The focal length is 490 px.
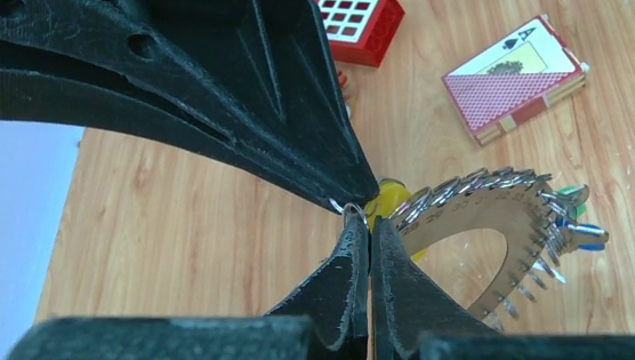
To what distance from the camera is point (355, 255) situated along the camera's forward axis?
0.365 ft

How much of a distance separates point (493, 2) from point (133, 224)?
455 millimetres

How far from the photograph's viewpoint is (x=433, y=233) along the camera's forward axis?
0.161 metres

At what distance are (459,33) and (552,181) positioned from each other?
16.5 centimetres

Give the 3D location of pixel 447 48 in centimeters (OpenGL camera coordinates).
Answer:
(11.5, 11.7, -42.5)

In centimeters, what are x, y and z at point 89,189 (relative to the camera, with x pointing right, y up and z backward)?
(-29.3, -1.1, -67.9)

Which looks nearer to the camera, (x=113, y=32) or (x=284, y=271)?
(x=113, y=32)

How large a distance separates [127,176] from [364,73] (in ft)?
1.111

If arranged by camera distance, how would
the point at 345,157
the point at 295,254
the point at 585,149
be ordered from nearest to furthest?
the point at 345,157
the point at 585,149
the point at 295,254

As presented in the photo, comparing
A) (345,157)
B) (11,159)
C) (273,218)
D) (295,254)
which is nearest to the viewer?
(345,157)

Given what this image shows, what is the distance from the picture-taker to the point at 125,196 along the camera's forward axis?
0.626 meters

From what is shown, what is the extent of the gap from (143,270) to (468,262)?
36.0 cm

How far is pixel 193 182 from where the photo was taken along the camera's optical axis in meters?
0.561

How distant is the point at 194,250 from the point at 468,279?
28.9cm

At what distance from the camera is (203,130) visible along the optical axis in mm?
160

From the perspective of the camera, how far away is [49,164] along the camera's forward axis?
72.3 cm

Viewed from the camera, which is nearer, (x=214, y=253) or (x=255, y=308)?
(x=255, y=308)

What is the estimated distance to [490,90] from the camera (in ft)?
1.183

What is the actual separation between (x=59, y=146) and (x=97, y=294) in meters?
0.263

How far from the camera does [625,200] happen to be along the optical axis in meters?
0.297

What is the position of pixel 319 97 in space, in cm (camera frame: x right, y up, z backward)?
(0.1, 2.9, -17.2)

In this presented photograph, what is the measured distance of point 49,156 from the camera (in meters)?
0.726

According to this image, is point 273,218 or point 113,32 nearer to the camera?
point 113,32
